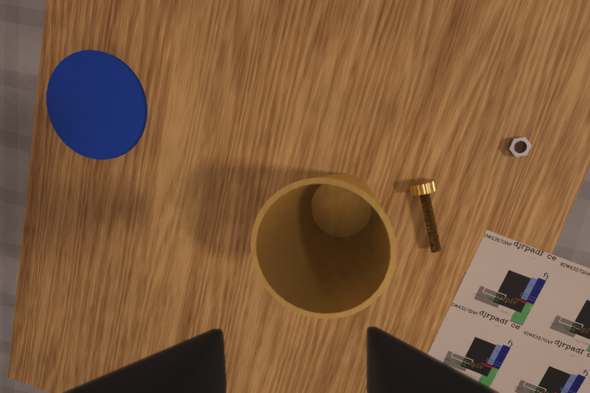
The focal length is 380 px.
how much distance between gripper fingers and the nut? 23.6 centimeters.
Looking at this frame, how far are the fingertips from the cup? 17.9 centimeters.
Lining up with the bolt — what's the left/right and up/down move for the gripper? 8.0 centimeters right; 0.5 centimeters up.
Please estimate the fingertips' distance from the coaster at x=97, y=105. 29.4 centimeters.
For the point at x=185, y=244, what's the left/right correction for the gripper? 11.2 centimeters left.
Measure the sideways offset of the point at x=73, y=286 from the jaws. 22.1 centimeters left.
